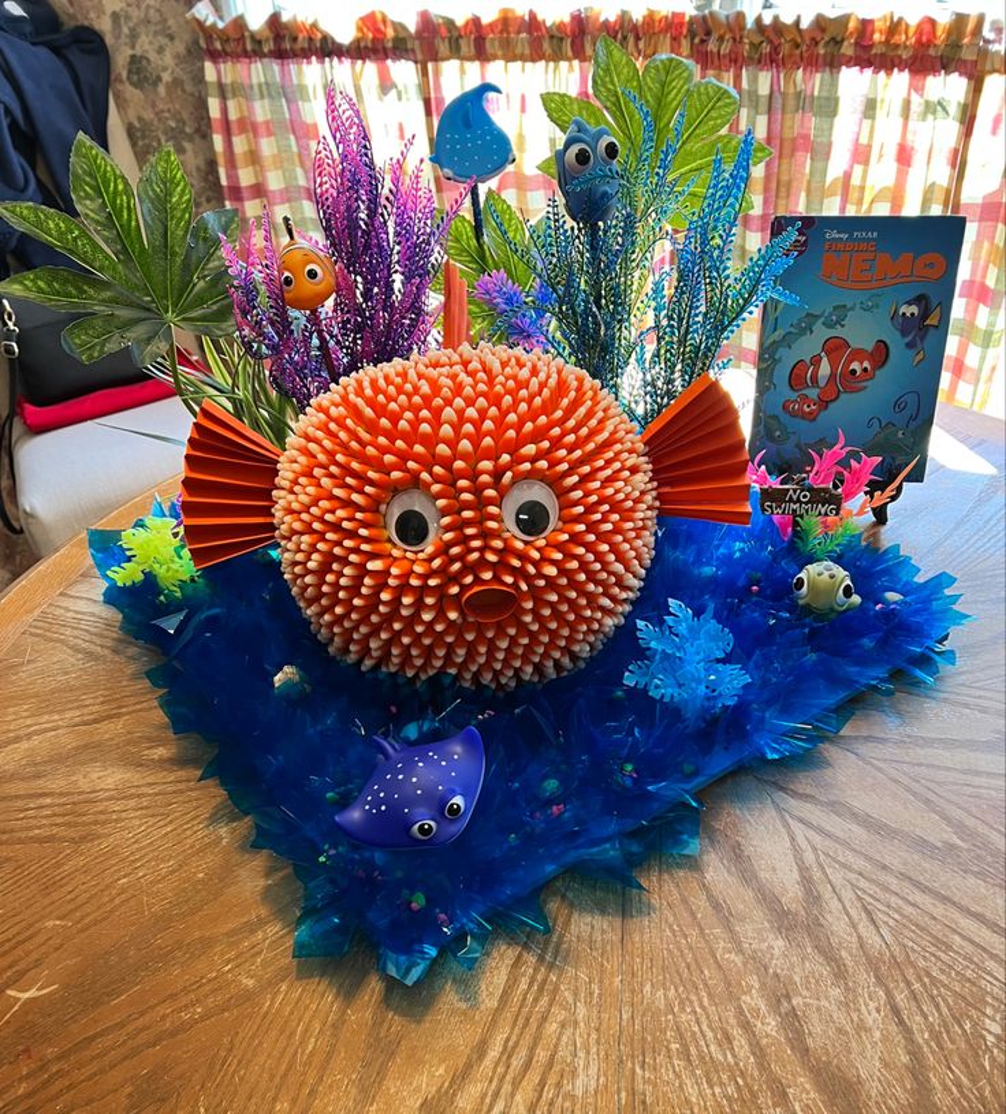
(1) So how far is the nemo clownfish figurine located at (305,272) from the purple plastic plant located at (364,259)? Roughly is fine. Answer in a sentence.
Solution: From the nemo clownfish figurine located at (305,272) to the purple plastic plant located at (364,259) it is 5 centimeters.
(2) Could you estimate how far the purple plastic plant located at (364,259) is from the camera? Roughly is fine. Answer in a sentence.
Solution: The photo places the purple plastic plant located at (364,259) at a depth of 91 centimeters.
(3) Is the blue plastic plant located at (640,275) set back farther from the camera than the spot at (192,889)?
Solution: Yes.
